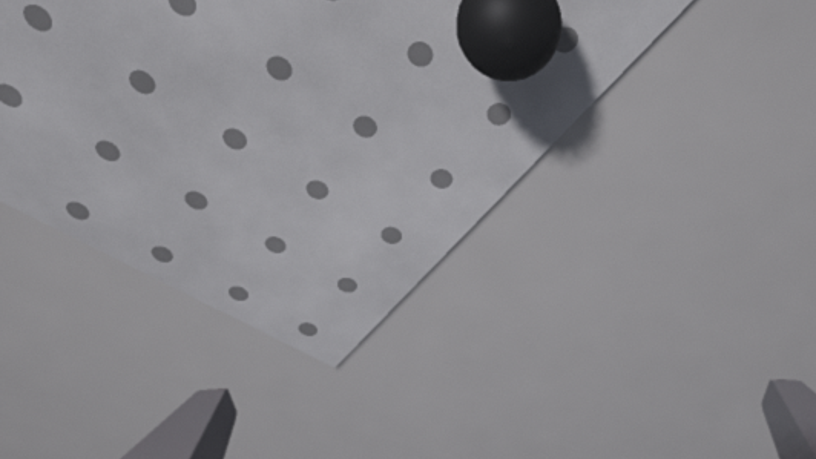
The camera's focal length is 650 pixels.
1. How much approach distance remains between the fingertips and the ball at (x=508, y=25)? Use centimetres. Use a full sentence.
Only counting the approach direction, the ball at (x=508, y=25) is forward of the fingertip plane by 15.6 cm.
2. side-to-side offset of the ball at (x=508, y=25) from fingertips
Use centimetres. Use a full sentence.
The lateral offset of the ball at (x=508, y=25) from the gripper fingertips is 0.6 cm to the right.
